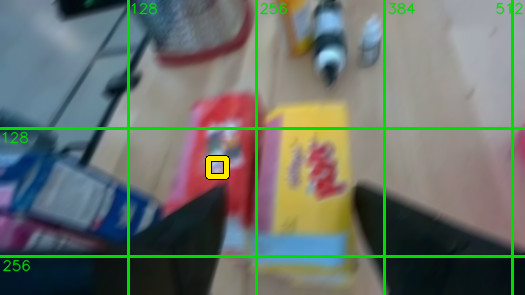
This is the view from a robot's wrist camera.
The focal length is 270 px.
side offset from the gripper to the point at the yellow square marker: Left 1.2 in
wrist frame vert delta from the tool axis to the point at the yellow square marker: Up 0.2 in
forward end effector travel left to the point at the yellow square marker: 0.6 in
